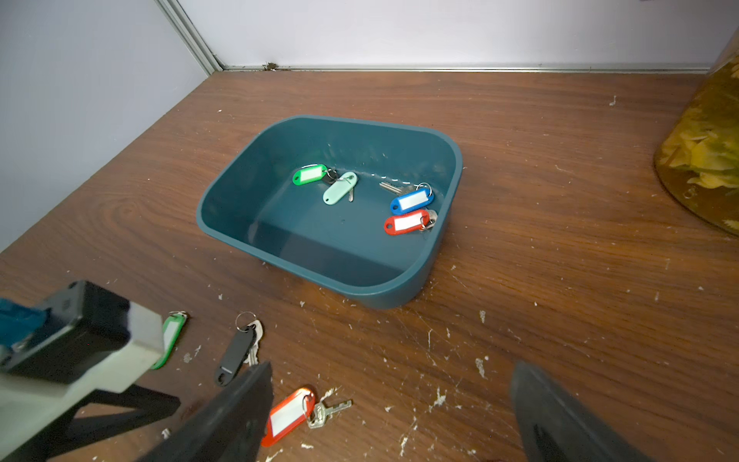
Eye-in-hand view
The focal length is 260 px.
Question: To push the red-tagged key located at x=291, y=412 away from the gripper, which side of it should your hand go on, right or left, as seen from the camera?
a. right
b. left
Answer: a

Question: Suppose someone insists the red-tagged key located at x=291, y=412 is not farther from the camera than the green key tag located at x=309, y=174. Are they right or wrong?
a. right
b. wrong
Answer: a

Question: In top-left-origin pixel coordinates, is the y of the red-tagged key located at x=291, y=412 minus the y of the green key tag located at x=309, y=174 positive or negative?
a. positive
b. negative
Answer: a

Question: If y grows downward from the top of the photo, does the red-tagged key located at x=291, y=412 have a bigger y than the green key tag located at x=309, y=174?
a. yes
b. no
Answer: a

